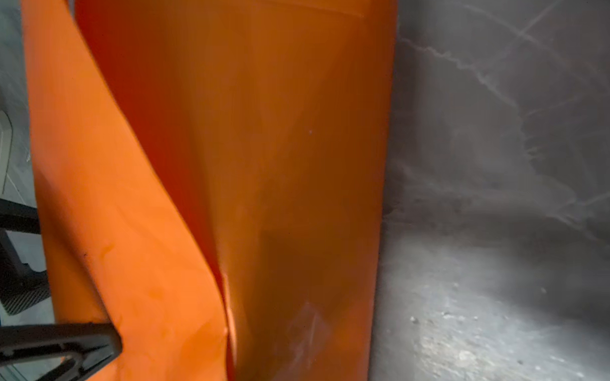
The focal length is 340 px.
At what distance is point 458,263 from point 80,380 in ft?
0.520

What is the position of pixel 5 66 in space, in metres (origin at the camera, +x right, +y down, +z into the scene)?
(-0.315, -0.119, 0.389)

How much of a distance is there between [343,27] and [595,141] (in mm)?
83

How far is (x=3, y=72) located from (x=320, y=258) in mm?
456

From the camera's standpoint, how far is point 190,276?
0.302 ft

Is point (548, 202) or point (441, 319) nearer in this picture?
point (548, 202)

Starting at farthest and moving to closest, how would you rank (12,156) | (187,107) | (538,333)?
(12,156) → (538,333) → (187,107)

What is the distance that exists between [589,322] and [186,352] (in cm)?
13.0

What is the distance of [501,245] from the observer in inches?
4.57

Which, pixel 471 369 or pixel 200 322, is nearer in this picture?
pixel 200 322

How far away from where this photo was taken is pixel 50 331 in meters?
0.127

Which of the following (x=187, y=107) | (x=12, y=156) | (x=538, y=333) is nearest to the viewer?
(x=187, y=107)

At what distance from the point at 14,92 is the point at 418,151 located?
437 millimetres

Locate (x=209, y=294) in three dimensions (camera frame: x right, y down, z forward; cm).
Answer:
(-2.5, 2.6, 8.9)

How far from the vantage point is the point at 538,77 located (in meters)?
0.108

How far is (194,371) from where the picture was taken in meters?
0.099

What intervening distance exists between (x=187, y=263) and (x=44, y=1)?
0.199 ft

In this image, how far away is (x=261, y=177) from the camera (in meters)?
0.093

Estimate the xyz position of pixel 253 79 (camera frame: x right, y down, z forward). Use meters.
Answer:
(-0.013, -0.027, 0.094)

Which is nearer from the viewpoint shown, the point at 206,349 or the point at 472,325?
the point at 206,349

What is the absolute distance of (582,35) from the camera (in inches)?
3.98

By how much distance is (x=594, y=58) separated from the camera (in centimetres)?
10.0

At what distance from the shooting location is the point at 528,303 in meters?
0.112
